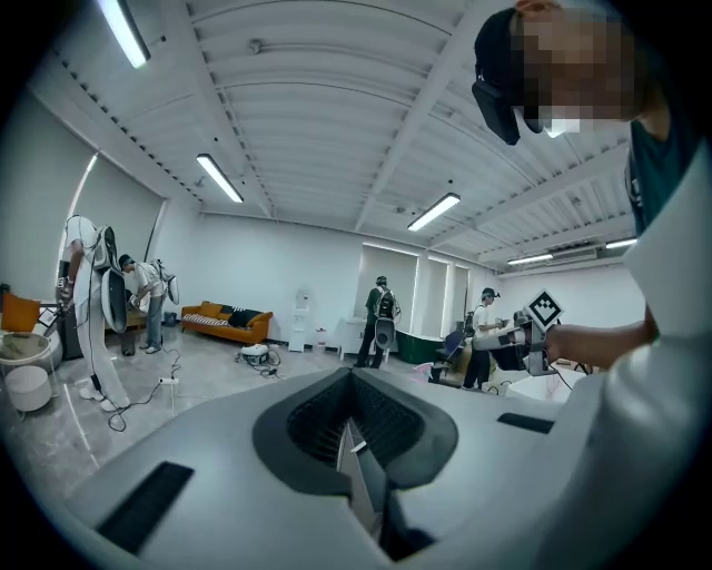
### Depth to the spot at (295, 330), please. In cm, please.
307.6 cm

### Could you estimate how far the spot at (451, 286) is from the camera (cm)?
422.5 cm

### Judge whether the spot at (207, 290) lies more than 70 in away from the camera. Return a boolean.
true

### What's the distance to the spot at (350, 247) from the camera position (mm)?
3727 mm

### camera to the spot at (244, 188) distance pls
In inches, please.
98.0 in

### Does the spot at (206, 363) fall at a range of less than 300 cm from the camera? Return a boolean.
true

